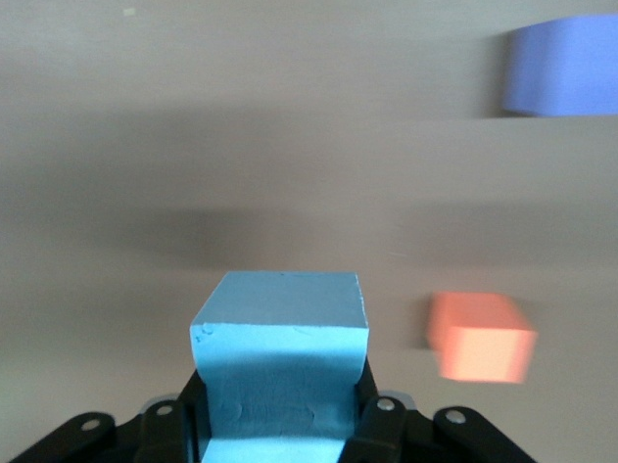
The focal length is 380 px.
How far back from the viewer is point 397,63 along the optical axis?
0.990ft

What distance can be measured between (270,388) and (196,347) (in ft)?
0.10

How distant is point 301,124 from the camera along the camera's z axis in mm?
326

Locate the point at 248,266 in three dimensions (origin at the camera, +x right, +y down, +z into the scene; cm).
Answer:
(-6.1, 3.6, 38.4)

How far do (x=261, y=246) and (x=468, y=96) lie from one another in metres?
0.23

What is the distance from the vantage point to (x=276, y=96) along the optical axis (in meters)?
0.32

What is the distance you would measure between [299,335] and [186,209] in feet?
0.87

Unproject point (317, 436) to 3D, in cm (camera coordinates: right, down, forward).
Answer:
(0.3, 7.5, 13.8)

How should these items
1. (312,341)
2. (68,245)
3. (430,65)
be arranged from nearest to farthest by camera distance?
1. (312,341)
2. (430,65)
3. (68,245)

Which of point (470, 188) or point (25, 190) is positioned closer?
point (470, 188)

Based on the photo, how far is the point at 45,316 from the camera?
420mm

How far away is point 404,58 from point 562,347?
13.54 inches

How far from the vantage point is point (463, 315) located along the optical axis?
0.35m

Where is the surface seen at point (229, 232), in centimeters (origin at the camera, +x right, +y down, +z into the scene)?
(-7.7, 0.1, 36.9)

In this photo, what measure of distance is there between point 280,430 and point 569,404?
45.0 cm

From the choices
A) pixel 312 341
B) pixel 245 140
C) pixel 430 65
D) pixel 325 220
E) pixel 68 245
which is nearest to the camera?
pixel 312 341

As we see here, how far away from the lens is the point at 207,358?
13.2cm

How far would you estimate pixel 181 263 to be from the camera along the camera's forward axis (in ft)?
1.27

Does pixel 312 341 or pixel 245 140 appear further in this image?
pixel 245 140

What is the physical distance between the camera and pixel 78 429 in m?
0.10

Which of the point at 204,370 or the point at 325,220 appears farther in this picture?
the point at 325,220

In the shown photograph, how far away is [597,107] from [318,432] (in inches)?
10.62

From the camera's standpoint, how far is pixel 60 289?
405mm
